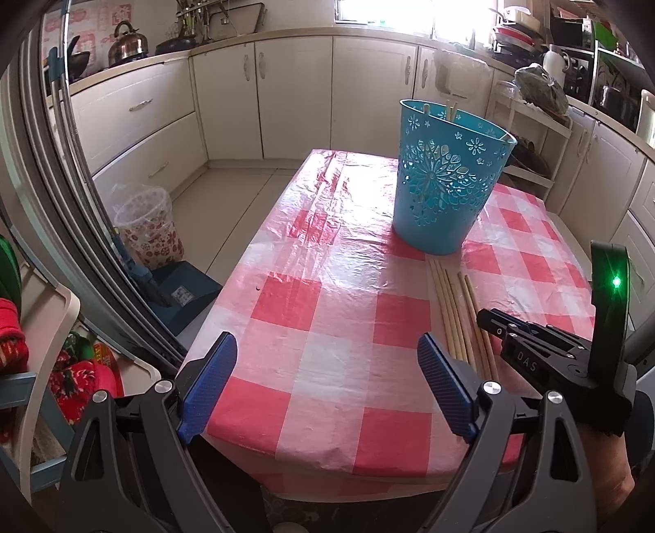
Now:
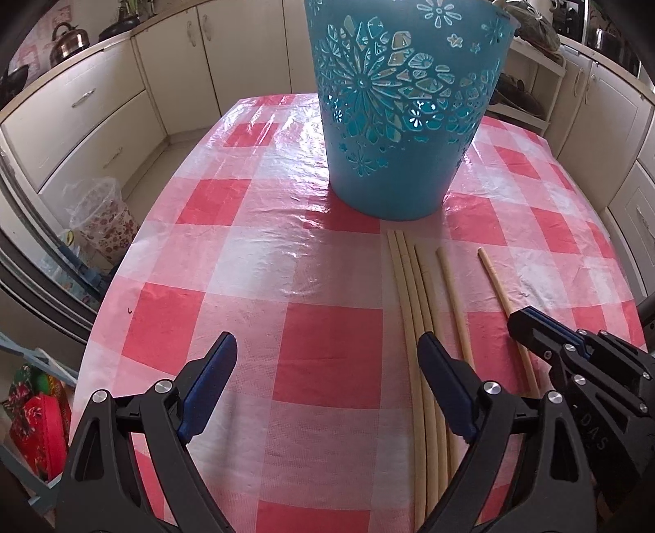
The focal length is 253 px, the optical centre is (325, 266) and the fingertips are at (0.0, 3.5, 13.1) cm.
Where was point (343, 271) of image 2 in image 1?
[407, 279]
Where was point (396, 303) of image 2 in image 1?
[437, 299]
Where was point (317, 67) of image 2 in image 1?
[405, 158]
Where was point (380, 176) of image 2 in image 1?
[430, 226]
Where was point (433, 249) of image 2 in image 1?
[456, 273]
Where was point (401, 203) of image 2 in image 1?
[438, 244]
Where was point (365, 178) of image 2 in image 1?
[421, 227]
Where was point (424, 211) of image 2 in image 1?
[450, 250]
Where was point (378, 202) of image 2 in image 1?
[426, 242]
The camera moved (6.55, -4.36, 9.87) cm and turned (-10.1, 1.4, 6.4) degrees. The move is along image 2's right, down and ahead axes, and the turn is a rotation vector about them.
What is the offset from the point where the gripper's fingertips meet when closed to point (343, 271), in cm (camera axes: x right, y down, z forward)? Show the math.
Same point in image 1: (407, 279)
Lens distortion: too large to triangulate
Estimated depth ≈ 15.3 cm
Right of the camera = (x - centre x) × depth / focal length = (343 - 325) × 15.3 / 253 = 1.1 cm
Down from the camera = (y - centre y) × depth / focal length = (271 - 266) × 15.3 / 253 = 0.3 cm
From the fingertips = (right, down, depth) - fingertips = (1.1, 0.3, 15.3) - (0.0, 3.5, 13.1) = (1.1, -3.2, 2.2) cm
Would closing now pinch that exact spot? no
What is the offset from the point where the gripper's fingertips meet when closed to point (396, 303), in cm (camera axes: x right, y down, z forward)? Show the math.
Same point in image 1: (437, 299)
Lens distortion: small
With the camera's turn undone = (437, 299) rotated by (10.1, -1.4, -6.4) degrees = (430, 242)
Parallax in y = 242 - 303 = -61 px
Pixels from centre = 242 - 266 = -24 px
Depth = (focal length × move down - pixels from centre × move ahead) / parallax = (253 × (-4.36) - (-24) × 9.87) / (-61) = (-1103.08 - (-236.88)) / (-61) = -866.2 / (-61) = 14.2 cm
Right of the camera = (x - centre x) × depth / focal length = (396 - 325) × 14.2 / 253 = 4.0 cm
Down from the camera = (y - centre y) × depth / focal length = (303 - 266) × 14.2 / 253 = 2.1 cm
From the fingertips = (right, down, depth) - fingertips = (4.0, 2.1, 14.2) - (0.0, 3.5, 13.1) = (4.0, -1.4, 1.1) cm
Would closing now pinch that exact spot? maybe
